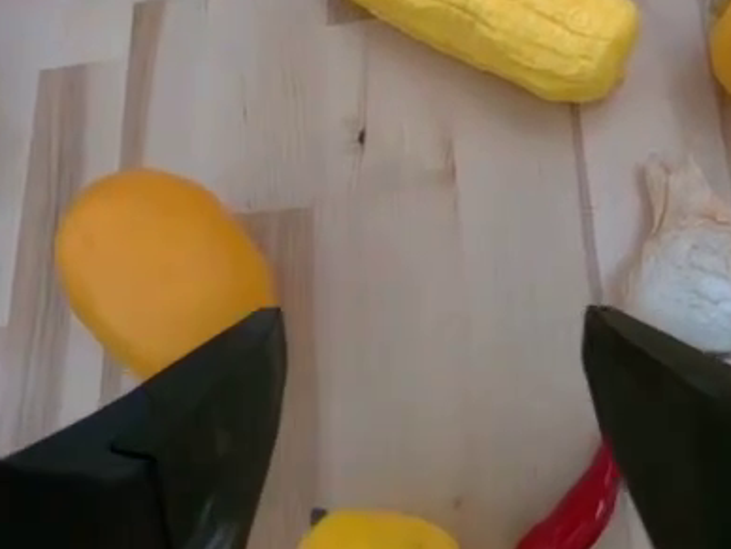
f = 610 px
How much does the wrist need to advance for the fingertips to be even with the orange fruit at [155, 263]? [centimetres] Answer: 6.3 cm
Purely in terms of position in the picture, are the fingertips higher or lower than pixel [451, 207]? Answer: lower
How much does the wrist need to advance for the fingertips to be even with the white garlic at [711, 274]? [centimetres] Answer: 4.5 cm
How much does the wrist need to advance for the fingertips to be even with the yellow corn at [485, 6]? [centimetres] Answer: 10.7 cm
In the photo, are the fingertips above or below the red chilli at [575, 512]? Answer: above
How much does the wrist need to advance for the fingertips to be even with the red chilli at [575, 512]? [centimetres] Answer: 3.7 cm
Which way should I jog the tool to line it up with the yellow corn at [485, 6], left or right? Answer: right
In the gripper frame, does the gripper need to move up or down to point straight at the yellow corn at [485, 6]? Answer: up
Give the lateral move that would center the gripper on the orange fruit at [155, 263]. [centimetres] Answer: left 7.4 cm
